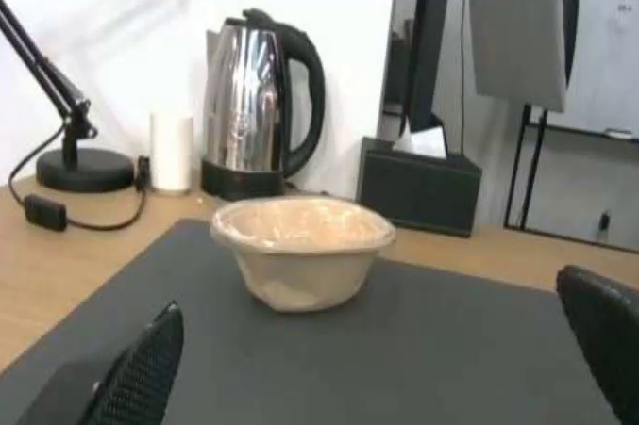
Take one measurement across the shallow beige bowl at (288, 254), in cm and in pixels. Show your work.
Actual size: about 14.5 cm
Opposite edges: (234, 257), (383, 249)
Apparent size = sqrt((383 - 234)^2 + (257 - 249)^2) = 149 px
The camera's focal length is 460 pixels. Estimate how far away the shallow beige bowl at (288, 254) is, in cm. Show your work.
Distance = focal length * actual size / apparent size = 460 * 14.5 / 149 = 44.8 cm
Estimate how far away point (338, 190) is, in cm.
91.8
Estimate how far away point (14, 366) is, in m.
0.327
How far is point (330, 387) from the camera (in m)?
0.371
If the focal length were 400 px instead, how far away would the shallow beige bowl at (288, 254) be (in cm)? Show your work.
Distance = focal length * actual size / apparent size = 400 * 14.5 / 149 = 38.9 cm
